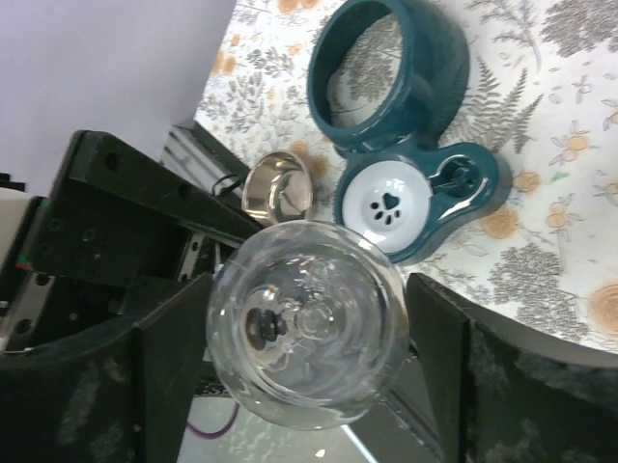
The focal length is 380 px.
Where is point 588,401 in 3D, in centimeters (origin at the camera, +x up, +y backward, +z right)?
(-2.4, -5.3, 3.9)

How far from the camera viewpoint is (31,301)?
0.150m

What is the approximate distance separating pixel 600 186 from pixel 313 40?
0.355 metres

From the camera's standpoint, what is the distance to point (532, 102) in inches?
12.17

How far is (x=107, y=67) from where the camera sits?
0.563m

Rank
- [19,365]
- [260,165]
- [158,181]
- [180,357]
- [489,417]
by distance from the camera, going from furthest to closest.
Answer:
[260,165], [158,181], [180,357], [489,417], [19,365]

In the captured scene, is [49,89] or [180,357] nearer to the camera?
[180,357]

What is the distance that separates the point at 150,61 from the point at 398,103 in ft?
1.500

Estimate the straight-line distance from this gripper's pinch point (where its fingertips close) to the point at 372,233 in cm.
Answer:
24.6

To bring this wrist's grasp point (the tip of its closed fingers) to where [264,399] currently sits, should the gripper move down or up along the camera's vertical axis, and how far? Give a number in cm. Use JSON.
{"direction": "down", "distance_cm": 3.8}

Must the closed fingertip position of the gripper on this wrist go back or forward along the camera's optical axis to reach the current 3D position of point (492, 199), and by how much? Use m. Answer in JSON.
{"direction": "forward", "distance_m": 0.152}

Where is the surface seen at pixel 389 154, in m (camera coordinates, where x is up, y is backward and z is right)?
(0.077, -0.360, 0.073)

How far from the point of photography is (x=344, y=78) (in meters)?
0.437

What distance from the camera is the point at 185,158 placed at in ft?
2.147

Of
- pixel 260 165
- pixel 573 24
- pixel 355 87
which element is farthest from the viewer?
pixel 260 165

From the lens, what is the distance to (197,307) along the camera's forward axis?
132mm

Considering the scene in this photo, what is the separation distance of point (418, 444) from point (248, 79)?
20.05 inches

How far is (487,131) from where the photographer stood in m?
0.332

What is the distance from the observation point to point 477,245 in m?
0.334

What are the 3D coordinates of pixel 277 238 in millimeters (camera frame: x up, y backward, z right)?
(-1, -143, -13)

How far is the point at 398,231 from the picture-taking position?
1.216ft

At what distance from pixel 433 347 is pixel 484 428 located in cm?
3.7

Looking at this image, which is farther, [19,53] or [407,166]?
[19,53]

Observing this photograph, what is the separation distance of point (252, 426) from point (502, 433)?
0.501m

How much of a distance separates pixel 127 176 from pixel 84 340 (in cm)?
9.0

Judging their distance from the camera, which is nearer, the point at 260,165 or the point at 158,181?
the point at 158,181

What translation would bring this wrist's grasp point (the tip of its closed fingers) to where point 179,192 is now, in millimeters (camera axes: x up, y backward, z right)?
(39, -20, -58)
